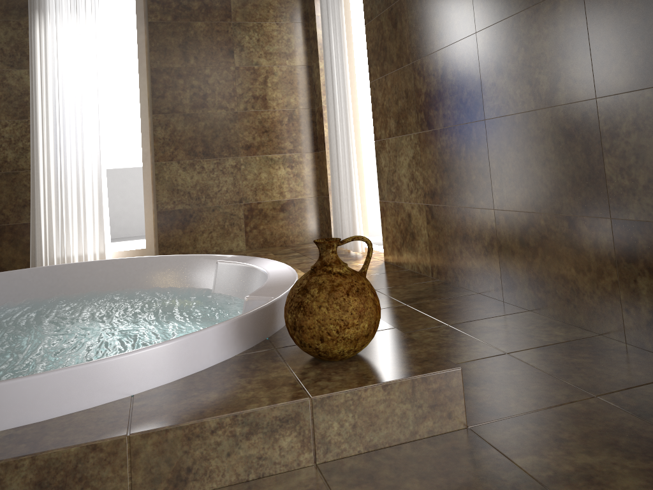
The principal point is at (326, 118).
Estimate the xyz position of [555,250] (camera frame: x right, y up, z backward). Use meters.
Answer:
(0.77, -0.44, -1.85)

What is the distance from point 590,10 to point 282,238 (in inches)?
124

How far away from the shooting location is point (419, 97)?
2.74 m

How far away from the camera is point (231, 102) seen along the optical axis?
4306mm

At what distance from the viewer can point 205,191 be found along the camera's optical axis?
13.7 feet

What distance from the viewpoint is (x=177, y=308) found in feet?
6.88

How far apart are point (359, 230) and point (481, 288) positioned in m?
1.32

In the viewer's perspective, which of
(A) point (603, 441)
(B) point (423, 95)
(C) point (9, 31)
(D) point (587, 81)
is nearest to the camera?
(A) point (603, 441)

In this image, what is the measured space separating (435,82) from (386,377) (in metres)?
1.65

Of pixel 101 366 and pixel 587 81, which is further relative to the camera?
pixel 587 81

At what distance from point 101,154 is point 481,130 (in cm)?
286

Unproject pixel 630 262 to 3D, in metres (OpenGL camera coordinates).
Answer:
(0.86, -0.41, -1.56)

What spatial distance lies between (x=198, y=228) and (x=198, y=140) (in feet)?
2.15

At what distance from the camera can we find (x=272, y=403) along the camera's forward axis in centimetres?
105

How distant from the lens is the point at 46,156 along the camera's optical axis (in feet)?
12.6

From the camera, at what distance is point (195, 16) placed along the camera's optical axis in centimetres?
429

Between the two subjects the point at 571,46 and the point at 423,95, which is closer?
the point at 571,46

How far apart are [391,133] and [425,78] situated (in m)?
0.51

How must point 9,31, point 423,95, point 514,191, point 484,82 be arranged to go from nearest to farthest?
1. point 514,191
2. point 484,82
3. point 423,95
4. point 9,31

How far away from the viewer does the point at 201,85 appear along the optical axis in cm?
425

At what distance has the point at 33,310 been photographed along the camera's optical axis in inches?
87.5

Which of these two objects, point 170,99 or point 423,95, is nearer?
point 423,95

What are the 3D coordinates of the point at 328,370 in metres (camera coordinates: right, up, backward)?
(0.00, -0.55, -1.21)
